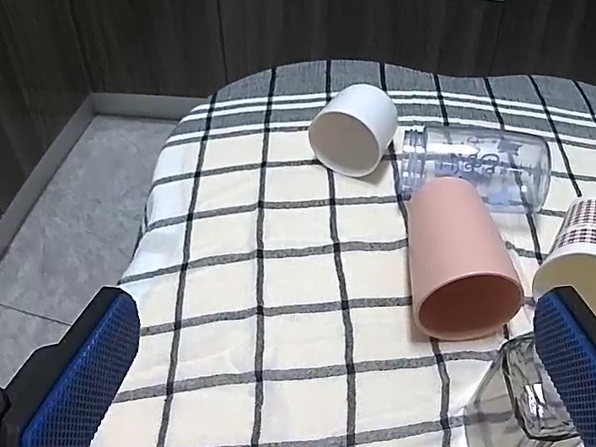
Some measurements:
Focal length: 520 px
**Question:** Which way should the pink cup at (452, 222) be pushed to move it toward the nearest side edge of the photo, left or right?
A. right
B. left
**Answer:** A

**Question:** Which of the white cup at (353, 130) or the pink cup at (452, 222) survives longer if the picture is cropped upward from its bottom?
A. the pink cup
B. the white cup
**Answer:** B

